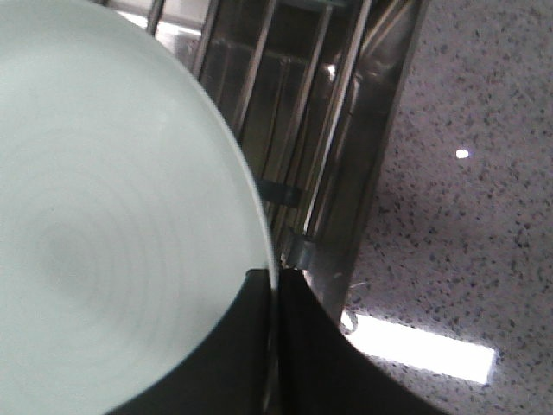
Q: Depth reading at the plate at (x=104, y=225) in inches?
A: 5.9
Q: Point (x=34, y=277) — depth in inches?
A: 6.3
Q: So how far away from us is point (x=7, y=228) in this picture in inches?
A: 6.4
